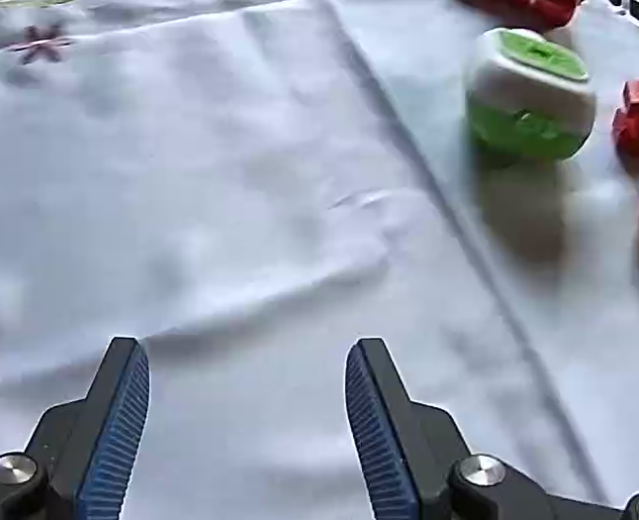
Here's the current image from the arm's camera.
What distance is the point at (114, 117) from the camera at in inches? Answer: 8.6 inches
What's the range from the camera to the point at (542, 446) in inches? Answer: 7.0 inches
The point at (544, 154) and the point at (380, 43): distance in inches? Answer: 3.8 inches
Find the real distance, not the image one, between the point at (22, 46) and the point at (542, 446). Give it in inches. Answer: 10.1 inches
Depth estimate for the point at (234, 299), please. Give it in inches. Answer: 7.4 inches
